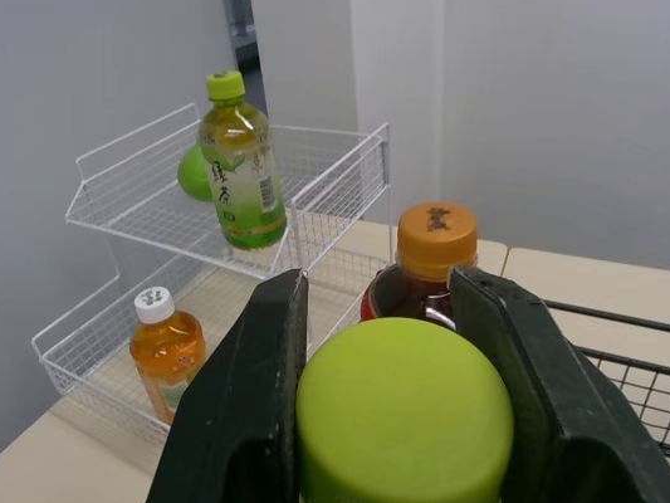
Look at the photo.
Prompt: In this picture, how far from the camera is point column 367, row 501? Measure in centimeters. A rough figure will do. Format: JSON
Response: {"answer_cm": 6}

Prompt: In this picture, how far from the camera is point column 231, row 81? Measure in centimeters. A rough figure will do. Format: JSON
Response: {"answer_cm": 38}

Prompt: In this picture, how far from the camera is point column 368, row 83? Measure in centimeters. A rough figure will do. Format: JSON
Response: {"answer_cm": 89}

Prompt: In this picture, how far from the camera is point column 376, row 47? Measure in centimeters. A rough figure will do. Format: JSON
Response: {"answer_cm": 88}

